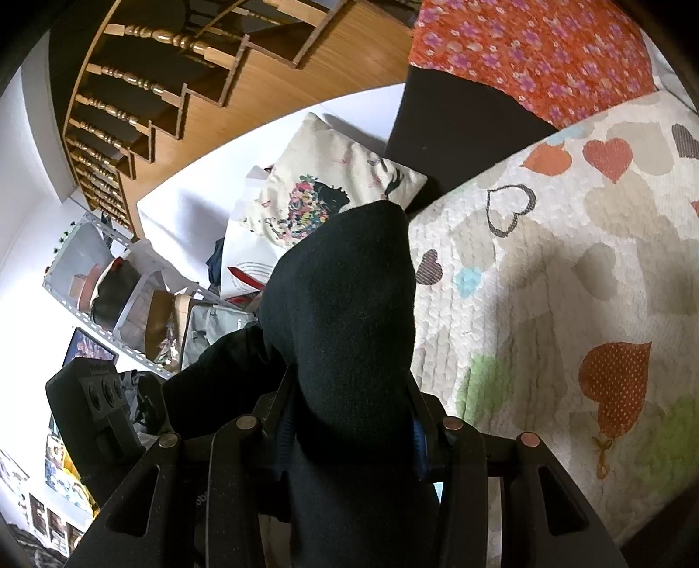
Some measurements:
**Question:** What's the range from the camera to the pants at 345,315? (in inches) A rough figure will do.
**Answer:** 4in from the camera.

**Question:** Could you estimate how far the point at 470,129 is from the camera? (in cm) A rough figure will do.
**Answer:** Close to 41cm.

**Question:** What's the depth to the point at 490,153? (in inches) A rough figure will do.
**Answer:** That's 17in.

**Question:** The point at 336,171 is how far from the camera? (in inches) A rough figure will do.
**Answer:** Depth: 23in.

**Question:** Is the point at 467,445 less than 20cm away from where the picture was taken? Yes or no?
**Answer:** yes

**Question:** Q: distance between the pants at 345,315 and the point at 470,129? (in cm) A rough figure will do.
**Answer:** I'd say 53cm.

